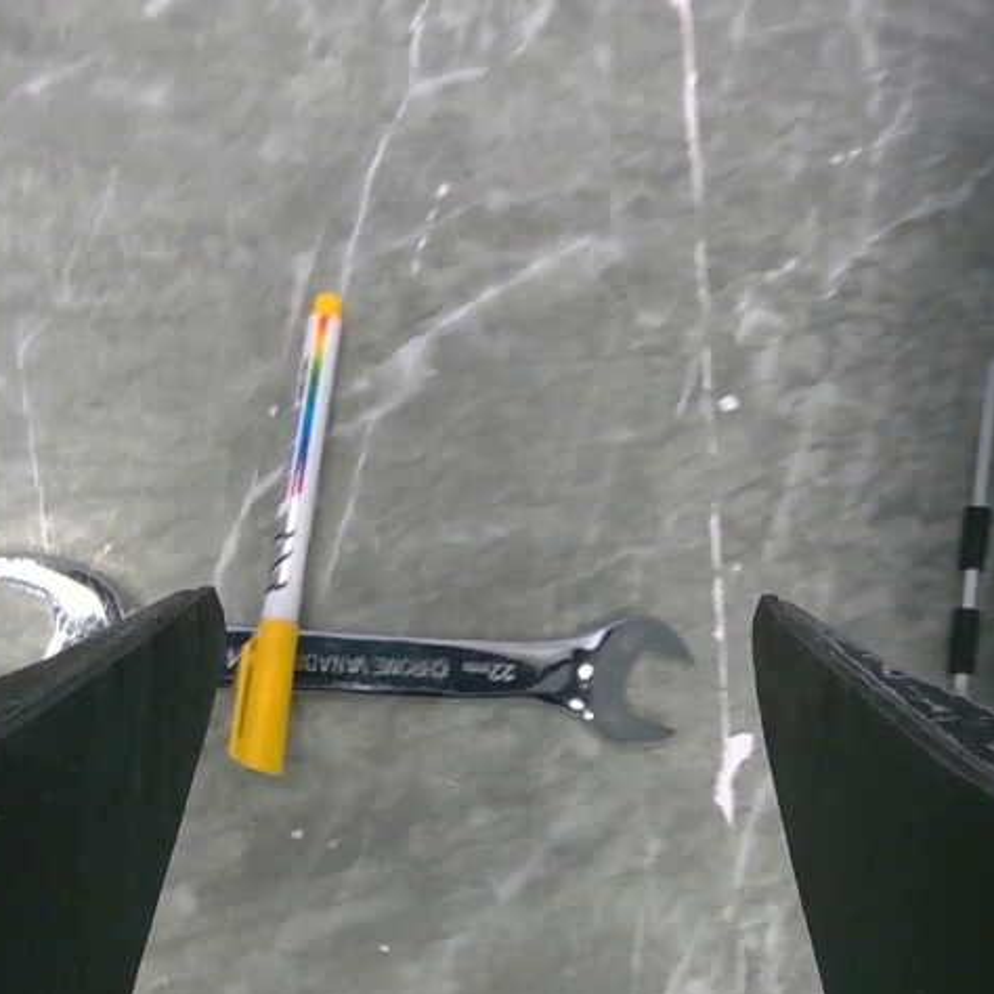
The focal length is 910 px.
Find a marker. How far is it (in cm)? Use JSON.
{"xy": [269, 651], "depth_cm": 25.6}
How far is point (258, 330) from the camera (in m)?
0.276
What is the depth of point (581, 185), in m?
0.324
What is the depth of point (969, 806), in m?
0.075
